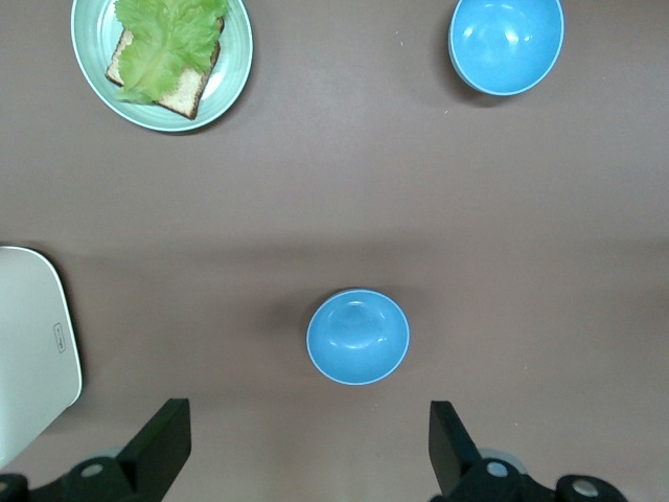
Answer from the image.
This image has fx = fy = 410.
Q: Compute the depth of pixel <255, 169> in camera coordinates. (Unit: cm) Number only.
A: 51.9
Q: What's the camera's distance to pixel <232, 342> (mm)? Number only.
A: 571
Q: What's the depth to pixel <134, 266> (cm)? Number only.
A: 53.6
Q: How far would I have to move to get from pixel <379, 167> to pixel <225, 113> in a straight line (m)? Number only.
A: 0.206
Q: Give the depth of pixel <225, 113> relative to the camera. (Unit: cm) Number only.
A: 50.1
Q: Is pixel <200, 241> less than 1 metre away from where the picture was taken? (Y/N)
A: Y
